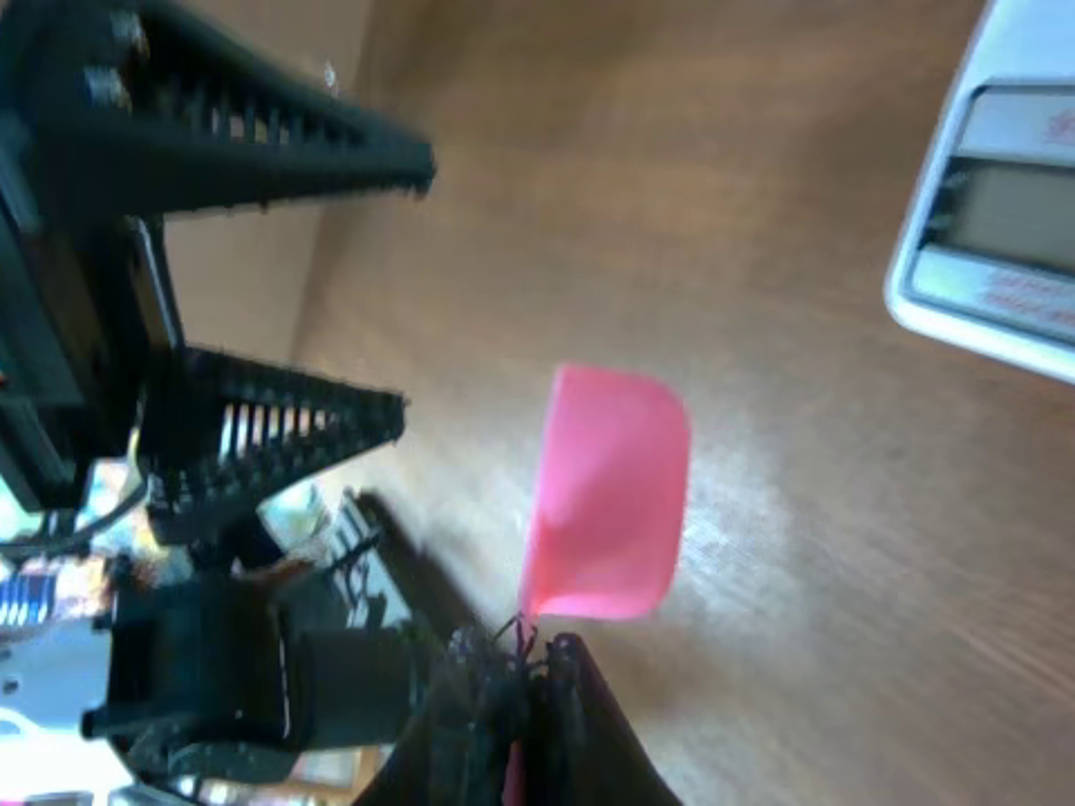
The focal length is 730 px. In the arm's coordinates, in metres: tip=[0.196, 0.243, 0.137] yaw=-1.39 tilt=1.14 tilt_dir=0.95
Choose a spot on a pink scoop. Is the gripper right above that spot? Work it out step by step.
Pink scoop: at (608, 525)
Where the gripper would land: (1048, 648)
Error right in the picture ≈ 0.004 m
Error up in the picture ≈ 0.019 m
Picture right, in the arm's axes = (cos(yaw), sin(yaw)) = (cos(-1.39), sin(-1.39)) = (0.180, -0.984)
Picture up, in the arm's axes = (-sin(yaw), cos(yaw)) = (0.984, 0.180)
Move = error right × picture right + error up × picture up = 0.004 × (0.180, -0.984) + 0.019 × (0.984, 0.180) = (0.019, -0.001) m
Target = tip + move = (0.196, 0.243) + (0.019, -0.001) = (0.215, 0.242) m
Distance to move = √(0.019² + (-0.001)²) = 0.019 m
Lined up (within 0.02 m)? 0.019 < 0.02, so yes
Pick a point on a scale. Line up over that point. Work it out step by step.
Scale: at (1073, 258)
Where the gripper would land: (1048, 648)
Error right in the picture ≈ 0.028 m
Error up in the picture ≈ 0.084 m
Picture right, in the arm's axes = (cos(yaw), sin(yaw)) = (cos(-1.39), sin(-1.39)) = (0.180, -0.984)
Picture up, in the arm's axes = (-sin(yaw), cos(yaw)) = (0.984, 0.180)
Move = error right × picture right + error up × picture up = 0.028 × (0.180, -0.984) + 0.084 × (0.984, 0.180) = (0.088, -0.012) m
Target = tip + move = (0.196, 0.243) + (0.088, -0.012) = (0.284, 0.231) m
Distance to move = √(0.088² + (-0.012)²) = 0.089 m
Already lined up (within 0.02 m)? 0.089 ≥ 0.02, so no
